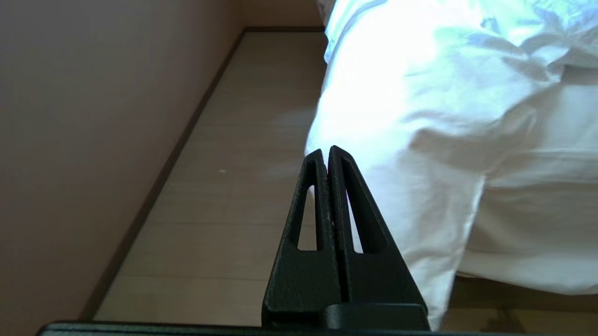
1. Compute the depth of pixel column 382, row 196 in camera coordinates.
Close to 35.8 centimeters.
